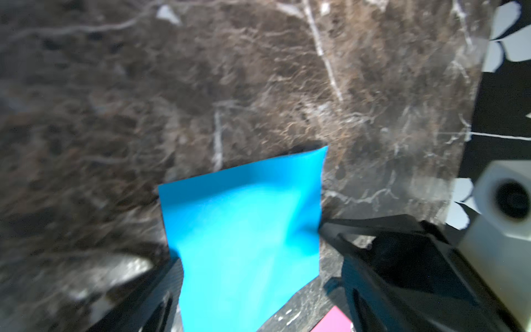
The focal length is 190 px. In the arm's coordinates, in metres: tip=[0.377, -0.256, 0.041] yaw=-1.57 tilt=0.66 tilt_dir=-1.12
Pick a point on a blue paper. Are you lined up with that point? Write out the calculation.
Blue paper: at (242, 216)
Where the gripper would land, going straight down: (238, 242)
Gap right in the picture ≈ 0.003 m
Gap up in the picture ≈ 0.016 m
Picture right, in the arm's axes = (cos(yaw), sin(yaw)) = (cos(-1.57), sin(-1.57)) = (0.001, -1.000)
Picture up, in the arm's axes = (-sin(yaw), cos(yaw)) = (1.000, 0.001)
Move = gap right * picture right + gap up * picture up = 0.003 * (0.001, -1.000) + 0.016 * (1.000, 0.001) = (0.016, -0.003) m
Goal = tip + move = (0.377, -0.256) + (0.016, -0.003) = (0.393, -0.259) m
Distance to move = sqrt(0.016^2 + (-0.003)^2) = 0.016 m
Lined up (within 0.02 m)? 0.016 < 0.02, so yes
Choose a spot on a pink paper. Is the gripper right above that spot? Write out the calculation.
Pink paper: at (334, 316)
Where the gripper would land, going straight down: (238, 242)
Gap right in the picture ≈ 0.121 m
Gap up in the picture ≈ -0.136 m
Picture right, in the arm's axes = (cos(yaw), sin(yaw)) = (cos(-1.57), sin(-1.57)) = (0.001, -1.000)
Picture up, in the arm's axes = (-sin(yaw), cos(yaw)) = (1.000, 0.001)
Move = gap right * picture right + gap up * picture up = 0.121 * (0.001, -1.000) + (-0.136) * (1.000, 0.001) = (-0.136, -0.121) m
Goal = tip + move = (0.377, -0.256) + (-0.136, -0.121) = (0.241, -0.377) m
Distance to move = sqrt((-0.136)^2 + (-0.121)^2) = 0.182 m
Lined up (within 0.02 m)? 0.182 >= 0.02, so no
